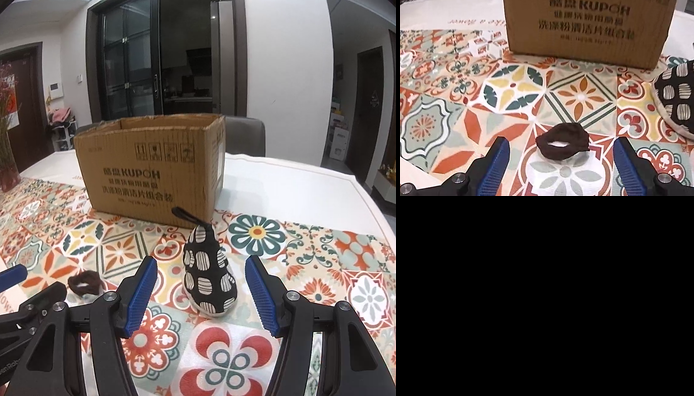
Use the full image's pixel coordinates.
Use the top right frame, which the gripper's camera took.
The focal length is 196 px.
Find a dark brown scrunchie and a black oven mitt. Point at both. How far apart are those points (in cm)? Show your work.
Dark brown scrunchie: pixel (579, 138), depth ≈ 18.5 cm
Black oven mitt: pixel (686, 96), depth ≈ 18.8 cm
Offset in the image plane ≈ 12.9 cm
Depth offset = 18.8 − 18.5 = 0.3 cm
Total distance = √(offset in the image plane² + depth offset²) = √(12.9² + 0.3²) = 12.9 cm
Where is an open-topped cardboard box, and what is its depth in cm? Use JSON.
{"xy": [589, 11], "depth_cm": 23.5}
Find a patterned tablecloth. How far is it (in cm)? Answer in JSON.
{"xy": [513, 90], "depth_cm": 25.0}
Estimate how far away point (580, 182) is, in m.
0.166
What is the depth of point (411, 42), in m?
0.362
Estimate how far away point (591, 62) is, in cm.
29.6
